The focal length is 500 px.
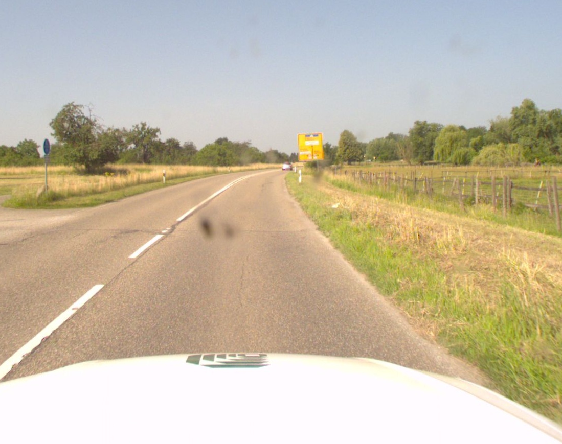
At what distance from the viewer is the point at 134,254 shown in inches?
331

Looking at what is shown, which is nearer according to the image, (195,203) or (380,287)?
(380,287)

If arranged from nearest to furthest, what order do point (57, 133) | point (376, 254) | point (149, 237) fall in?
1. point (376, 254)
2. point (149, 237)
3. point (57, 133)

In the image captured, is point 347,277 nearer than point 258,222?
Yes

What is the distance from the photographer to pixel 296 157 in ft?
210

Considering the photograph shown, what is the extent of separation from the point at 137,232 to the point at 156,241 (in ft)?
4.95

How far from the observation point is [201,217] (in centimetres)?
1485

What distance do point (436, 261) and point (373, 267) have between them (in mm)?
1143

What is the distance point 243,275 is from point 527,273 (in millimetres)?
3475

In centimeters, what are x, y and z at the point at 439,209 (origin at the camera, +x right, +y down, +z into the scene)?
(590, -53, 2006)

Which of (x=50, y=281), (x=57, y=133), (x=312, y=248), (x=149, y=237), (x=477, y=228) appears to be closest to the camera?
(x=50, y=281)

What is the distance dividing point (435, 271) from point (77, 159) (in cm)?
4383

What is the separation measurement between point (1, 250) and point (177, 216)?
21.2ft

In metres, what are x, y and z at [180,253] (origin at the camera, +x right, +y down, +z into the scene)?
(-1.80, 0.54, 8.58)

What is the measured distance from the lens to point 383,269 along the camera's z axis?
6954 millimetres

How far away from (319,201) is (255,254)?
1029 cm

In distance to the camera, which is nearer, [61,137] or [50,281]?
[50,281]

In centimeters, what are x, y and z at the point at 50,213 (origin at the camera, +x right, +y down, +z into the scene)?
(-765, -24, 1552)

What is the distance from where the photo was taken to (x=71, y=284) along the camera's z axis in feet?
20.7

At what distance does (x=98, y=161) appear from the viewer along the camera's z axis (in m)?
45.6

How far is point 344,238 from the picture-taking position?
9701 millimetres

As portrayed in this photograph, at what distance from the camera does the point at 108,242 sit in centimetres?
961

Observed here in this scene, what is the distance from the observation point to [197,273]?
7160mm
